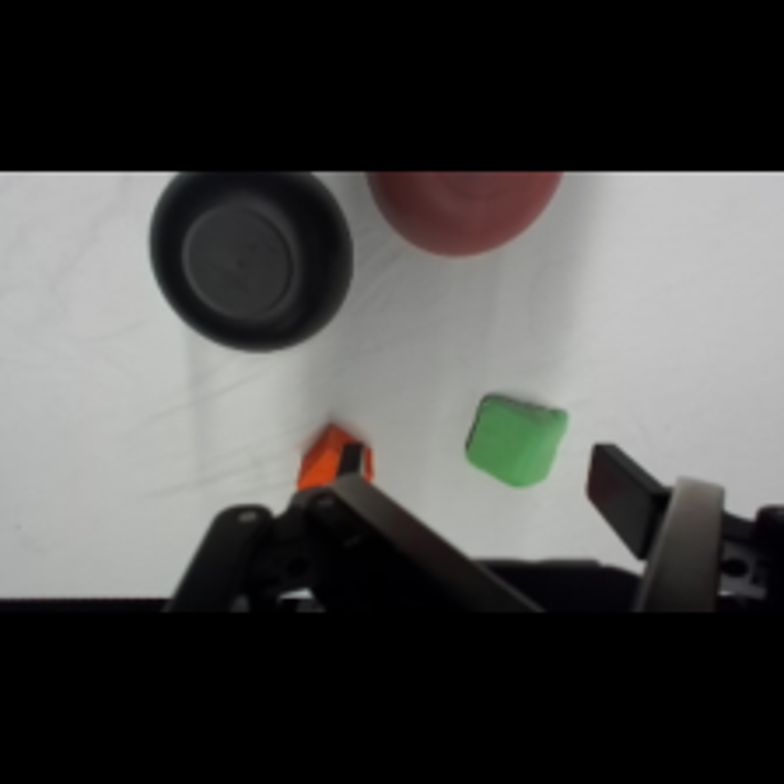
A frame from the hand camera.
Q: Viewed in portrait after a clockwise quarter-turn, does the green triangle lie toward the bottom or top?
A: Bottom.
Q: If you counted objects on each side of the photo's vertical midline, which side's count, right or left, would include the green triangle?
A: Right.
